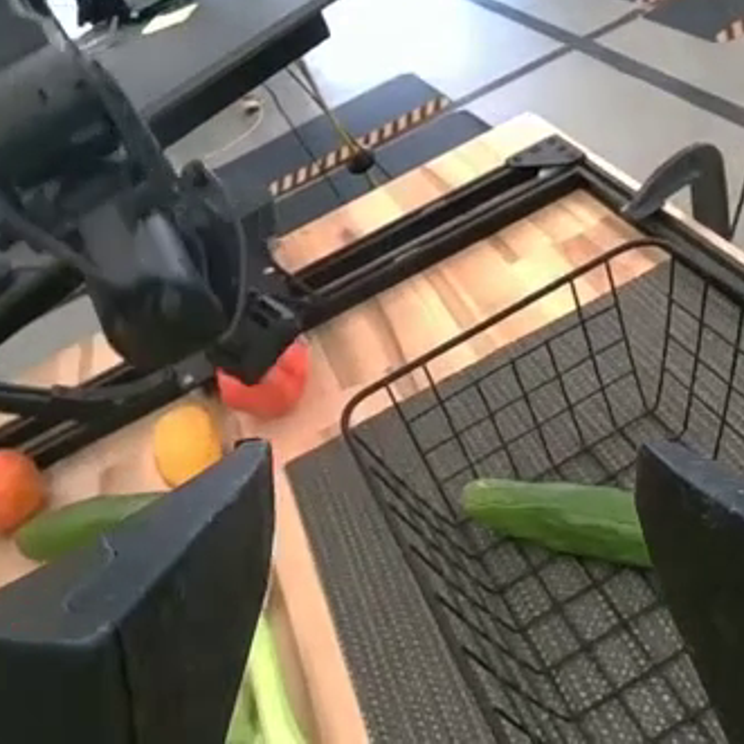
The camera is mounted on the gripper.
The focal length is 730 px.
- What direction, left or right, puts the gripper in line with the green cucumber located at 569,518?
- right
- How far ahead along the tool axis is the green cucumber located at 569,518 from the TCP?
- 26.9 cm
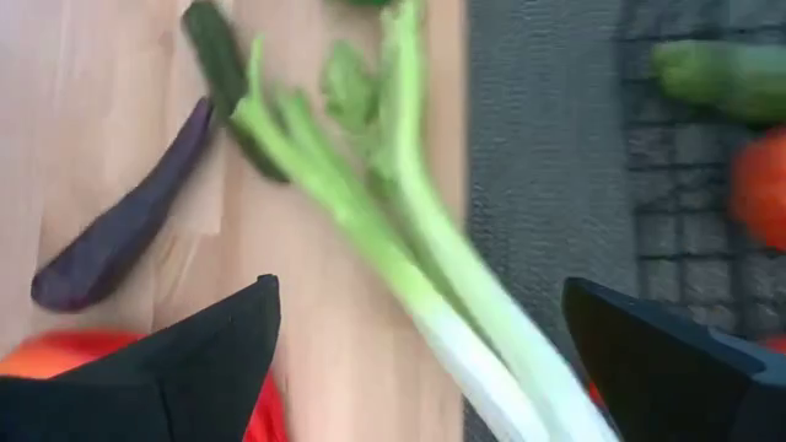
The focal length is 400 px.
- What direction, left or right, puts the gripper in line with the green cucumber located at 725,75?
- right
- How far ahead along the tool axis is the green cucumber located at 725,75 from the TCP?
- 13.9 cm
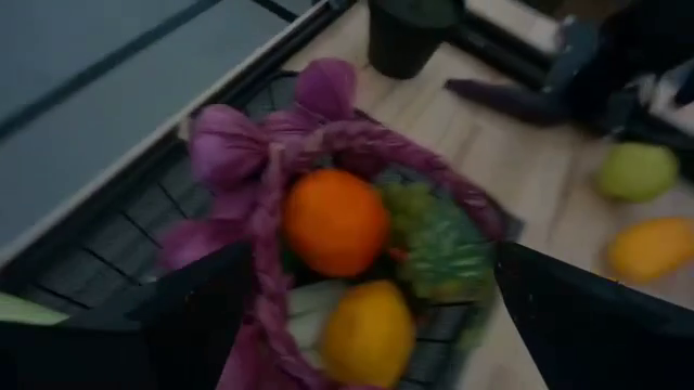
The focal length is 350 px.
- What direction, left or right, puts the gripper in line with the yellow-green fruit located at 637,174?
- right
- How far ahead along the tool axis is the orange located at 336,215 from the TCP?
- 9.5 cm
